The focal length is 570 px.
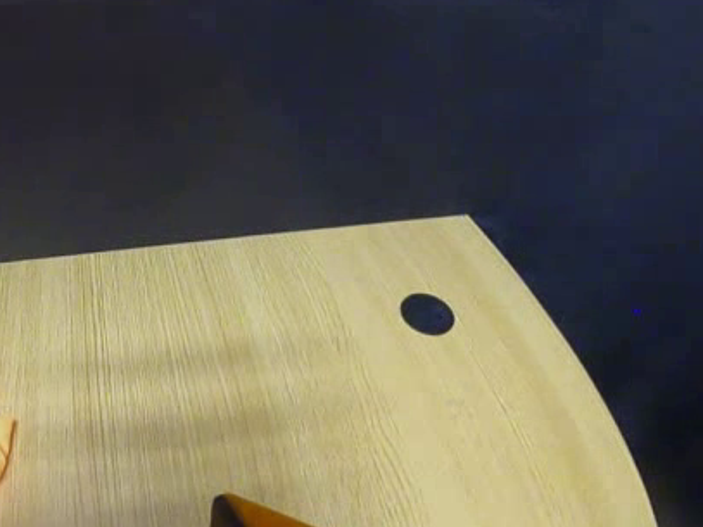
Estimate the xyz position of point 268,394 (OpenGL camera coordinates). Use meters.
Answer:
(-0.060, -0.113, -0.419)

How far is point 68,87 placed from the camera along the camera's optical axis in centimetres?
35.2

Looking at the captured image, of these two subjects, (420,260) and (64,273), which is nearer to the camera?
(64,273)

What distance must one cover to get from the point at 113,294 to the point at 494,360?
14.28 inches

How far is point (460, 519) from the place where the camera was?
0.370 m

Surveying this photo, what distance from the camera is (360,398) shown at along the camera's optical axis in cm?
43.7

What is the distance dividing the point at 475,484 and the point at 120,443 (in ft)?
0.902

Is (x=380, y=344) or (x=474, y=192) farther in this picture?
(x=474, y=192)

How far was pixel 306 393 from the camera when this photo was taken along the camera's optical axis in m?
0.429

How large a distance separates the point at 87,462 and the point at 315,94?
366 millimetres

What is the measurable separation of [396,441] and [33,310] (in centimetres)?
34.1

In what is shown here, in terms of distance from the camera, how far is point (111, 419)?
36.7 cm

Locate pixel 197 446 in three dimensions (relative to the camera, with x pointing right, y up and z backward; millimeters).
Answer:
(-100, -147, -366)

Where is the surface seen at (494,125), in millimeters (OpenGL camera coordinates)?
(159, 148, -541)

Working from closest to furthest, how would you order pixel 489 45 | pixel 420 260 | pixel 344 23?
1. pixel 344 23
2. pixel 489 45
3. pixel 420 260

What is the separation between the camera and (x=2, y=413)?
34.2 cm

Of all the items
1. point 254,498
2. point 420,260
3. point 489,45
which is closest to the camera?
point 254,498

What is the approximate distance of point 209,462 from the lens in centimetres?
35.8

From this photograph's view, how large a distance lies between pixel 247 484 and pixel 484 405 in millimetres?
216

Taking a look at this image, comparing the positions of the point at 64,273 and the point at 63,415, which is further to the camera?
the point at 64,273

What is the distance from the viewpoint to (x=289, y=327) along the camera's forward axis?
0.482 metres

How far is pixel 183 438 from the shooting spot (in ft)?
1.211

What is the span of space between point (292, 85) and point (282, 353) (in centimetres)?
24.4
